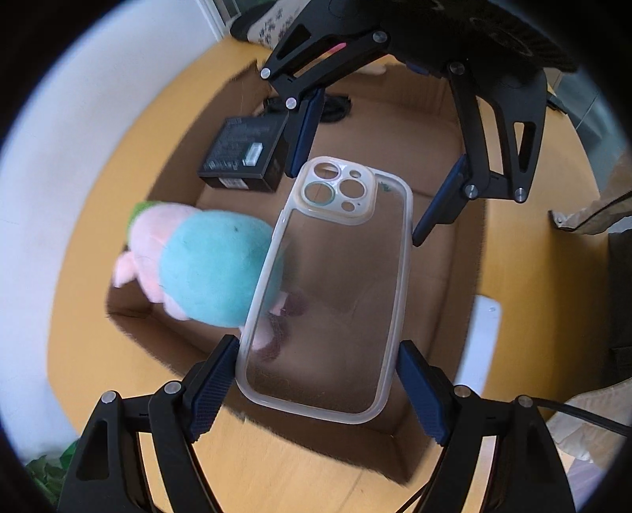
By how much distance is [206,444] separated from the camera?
225mm

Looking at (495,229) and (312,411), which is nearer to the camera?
(312,411)

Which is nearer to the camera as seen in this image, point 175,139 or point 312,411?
point 312,411

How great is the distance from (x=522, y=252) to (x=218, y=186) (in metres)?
0.405

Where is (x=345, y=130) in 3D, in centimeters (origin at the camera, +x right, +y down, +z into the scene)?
(3.8, -19.6, 29.2)

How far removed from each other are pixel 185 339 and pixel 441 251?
310mm

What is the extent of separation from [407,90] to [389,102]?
0.038 m

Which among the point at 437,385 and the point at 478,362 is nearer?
the point at 437,385

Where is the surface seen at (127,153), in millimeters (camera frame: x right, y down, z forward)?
(-473, -296, 406)

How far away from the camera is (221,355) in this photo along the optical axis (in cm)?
9.5

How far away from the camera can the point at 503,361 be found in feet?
0.650

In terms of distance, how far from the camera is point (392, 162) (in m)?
0.268

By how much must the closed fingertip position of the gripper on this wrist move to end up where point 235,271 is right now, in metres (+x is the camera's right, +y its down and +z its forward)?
(-0.059, -0.035, 0.039)

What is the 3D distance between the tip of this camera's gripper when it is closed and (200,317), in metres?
0.109

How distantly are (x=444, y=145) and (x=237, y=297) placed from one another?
31.4cm

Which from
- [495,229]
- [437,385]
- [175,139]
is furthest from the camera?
[175,139]

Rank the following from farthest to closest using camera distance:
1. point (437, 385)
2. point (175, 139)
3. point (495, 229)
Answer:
point (175, 139)
point (495, 229)
point (437, 385)

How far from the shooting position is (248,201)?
0.286m

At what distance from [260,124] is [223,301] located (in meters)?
0.227

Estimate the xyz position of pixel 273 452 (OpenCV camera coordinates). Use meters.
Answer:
(-0.050, 0.202, 0.214)

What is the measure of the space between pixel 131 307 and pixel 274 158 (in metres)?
0.256

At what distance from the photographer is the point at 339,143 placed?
28.7 centimetres

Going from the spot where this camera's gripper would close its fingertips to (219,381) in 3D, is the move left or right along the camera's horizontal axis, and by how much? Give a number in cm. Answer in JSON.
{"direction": "left", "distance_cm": 4.1}

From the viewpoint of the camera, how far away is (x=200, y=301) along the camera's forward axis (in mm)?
172

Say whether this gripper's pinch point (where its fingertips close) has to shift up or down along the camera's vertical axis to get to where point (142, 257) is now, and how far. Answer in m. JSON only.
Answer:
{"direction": "up", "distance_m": 0.049}

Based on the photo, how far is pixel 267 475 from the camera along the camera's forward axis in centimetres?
20.7

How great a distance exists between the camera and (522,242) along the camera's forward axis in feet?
0.730
